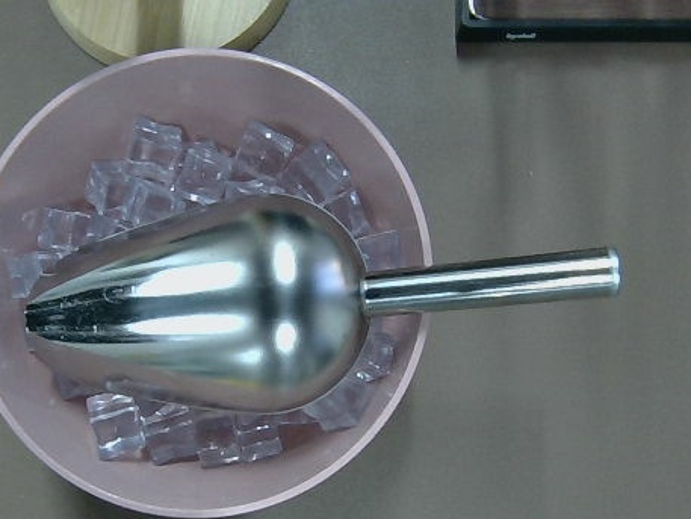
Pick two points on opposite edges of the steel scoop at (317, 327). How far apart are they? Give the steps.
True size ~ 8.1 cm
Opposite edges: (305, 408), (334, 216)
Apparent size = sqrt((334 - 305)**2 + (408 - 216)**2) = 194 px
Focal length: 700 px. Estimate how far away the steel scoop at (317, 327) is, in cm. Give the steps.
Depth = focal length * true size / apparent size = 700 * 8.1 / 194 = 29.2 cm
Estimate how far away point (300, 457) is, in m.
0.322
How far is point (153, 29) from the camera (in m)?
0.388
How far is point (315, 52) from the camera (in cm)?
39.3
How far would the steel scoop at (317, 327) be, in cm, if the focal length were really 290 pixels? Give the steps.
Depth = focal length * true size / apparent size = 290 * 8.1 / 194 = 12.1 cm
